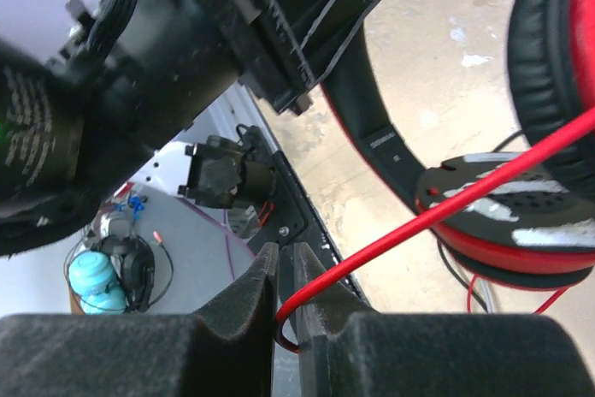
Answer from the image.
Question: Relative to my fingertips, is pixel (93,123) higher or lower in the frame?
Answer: Higher

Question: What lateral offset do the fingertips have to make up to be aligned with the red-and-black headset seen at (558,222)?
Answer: Right 10.2 centimeters

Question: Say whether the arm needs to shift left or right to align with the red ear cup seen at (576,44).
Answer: Right

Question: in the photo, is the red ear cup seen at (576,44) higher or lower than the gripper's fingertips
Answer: Higher

